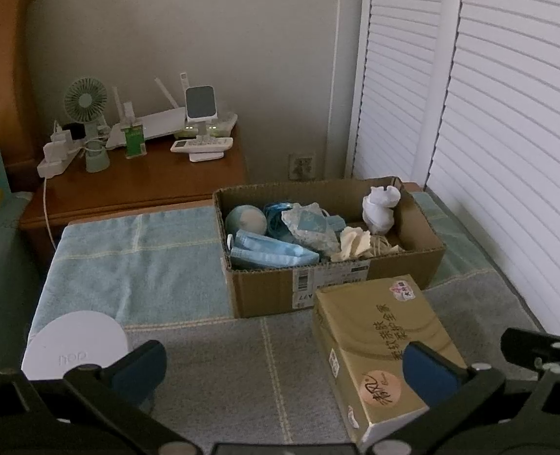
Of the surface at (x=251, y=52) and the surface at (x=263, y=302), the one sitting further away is the surface at (x=251, y=52).
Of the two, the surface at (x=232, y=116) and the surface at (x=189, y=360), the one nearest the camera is the surface at (x=189, y=360).
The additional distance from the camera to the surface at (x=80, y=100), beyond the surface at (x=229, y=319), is 311mm.
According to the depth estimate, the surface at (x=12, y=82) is 609mm from the camera.
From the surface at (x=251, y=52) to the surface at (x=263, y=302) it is 774mm.
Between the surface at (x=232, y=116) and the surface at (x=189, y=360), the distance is 729mm.
